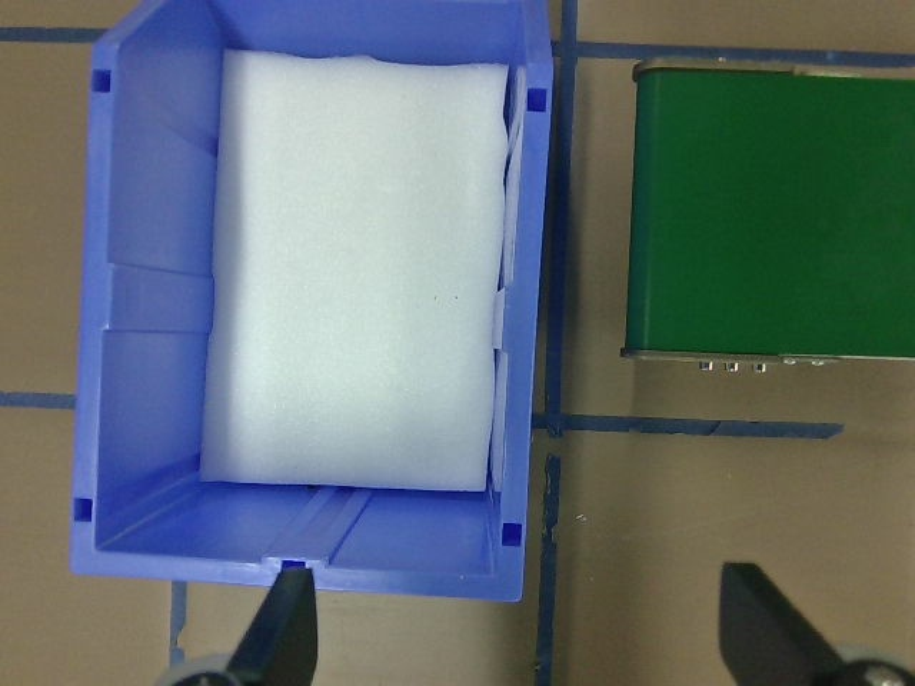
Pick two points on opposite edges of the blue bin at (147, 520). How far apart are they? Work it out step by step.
Real size ≈ 19.8 cm
Opposite edges: (84, 276), (537, 301)
Apparent size = sqrt((537 - 84)^2 + (301 - 276)^2) = 454 px
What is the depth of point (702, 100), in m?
0.344
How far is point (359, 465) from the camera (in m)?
0.387
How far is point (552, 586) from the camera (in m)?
0.421
